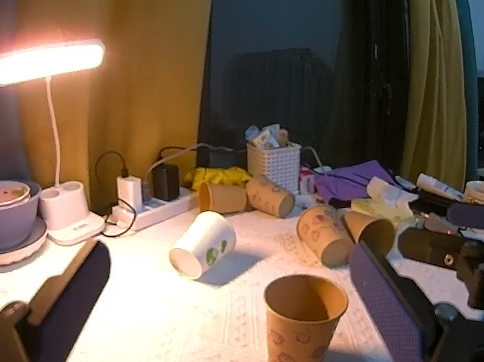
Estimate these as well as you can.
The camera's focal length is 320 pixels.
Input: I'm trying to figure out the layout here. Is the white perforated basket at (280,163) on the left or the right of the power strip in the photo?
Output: right
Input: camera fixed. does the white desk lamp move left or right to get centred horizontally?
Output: right
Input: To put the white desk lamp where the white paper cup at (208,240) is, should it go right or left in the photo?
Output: right
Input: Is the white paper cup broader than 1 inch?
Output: yes
